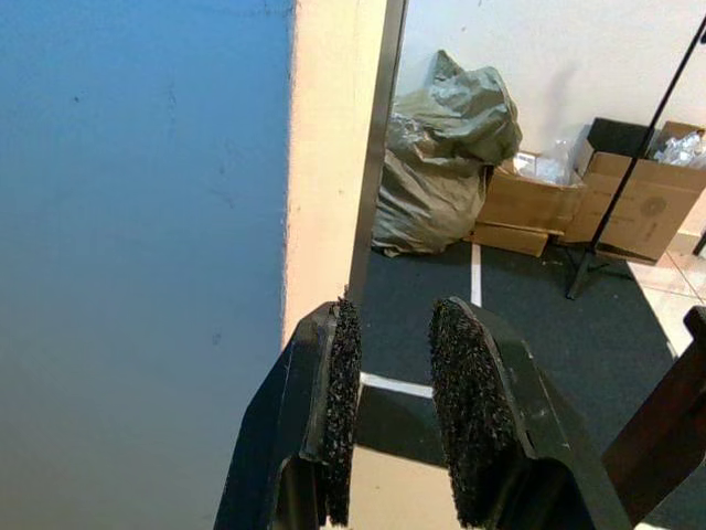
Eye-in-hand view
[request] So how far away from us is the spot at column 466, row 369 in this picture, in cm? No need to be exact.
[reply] approximately 8 cm
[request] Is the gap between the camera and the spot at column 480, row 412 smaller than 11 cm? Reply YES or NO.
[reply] YES
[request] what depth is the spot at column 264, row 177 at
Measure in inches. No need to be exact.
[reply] approximately 7 in
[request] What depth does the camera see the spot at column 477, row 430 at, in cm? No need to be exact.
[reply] approximately 7 cm
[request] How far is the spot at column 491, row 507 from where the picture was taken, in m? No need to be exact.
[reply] approximately 0.07 m
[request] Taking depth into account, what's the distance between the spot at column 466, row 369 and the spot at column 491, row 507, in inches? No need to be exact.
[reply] approximately 1 in
